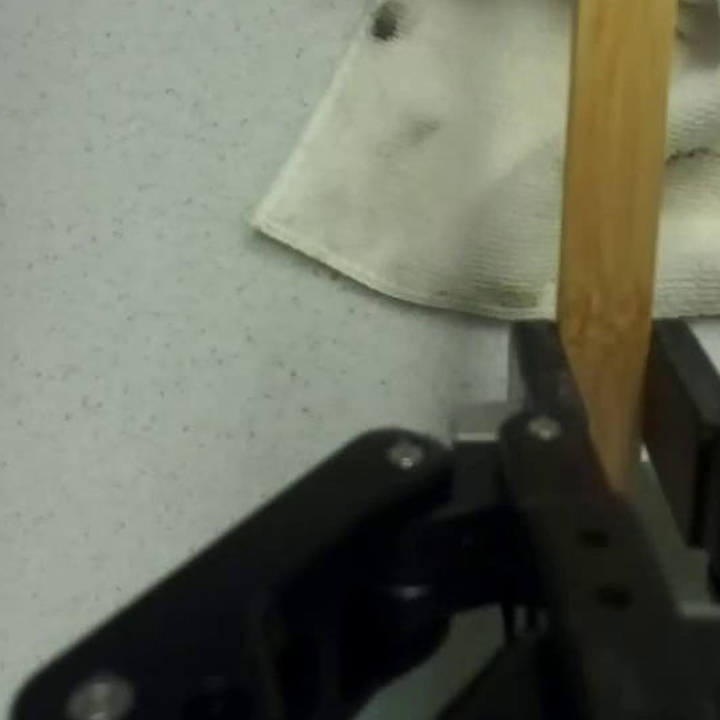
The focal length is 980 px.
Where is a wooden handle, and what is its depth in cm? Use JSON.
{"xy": [628, 142], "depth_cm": 15.9}
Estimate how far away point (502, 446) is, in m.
0.12
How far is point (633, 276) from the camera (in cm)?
16.4
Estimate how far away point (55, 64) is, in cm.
37.1
